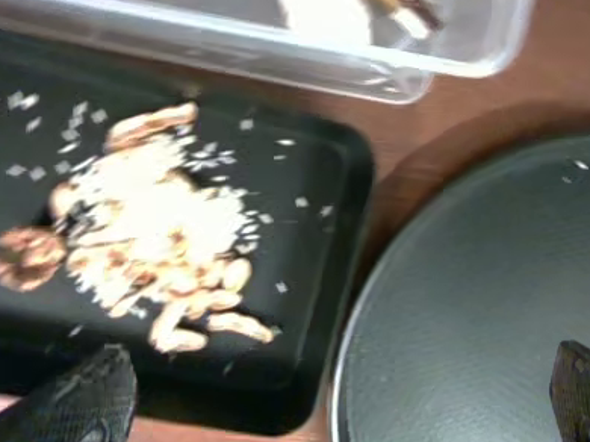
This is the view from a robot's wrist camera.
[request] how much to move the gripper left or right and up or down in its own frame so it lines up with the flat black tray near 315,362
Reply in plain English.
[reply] Move the gripper 0.8 inches left and 6.1 inches down.
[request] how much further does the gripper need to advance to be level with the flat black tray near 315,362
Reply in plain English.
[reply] Still 6.2 inches.
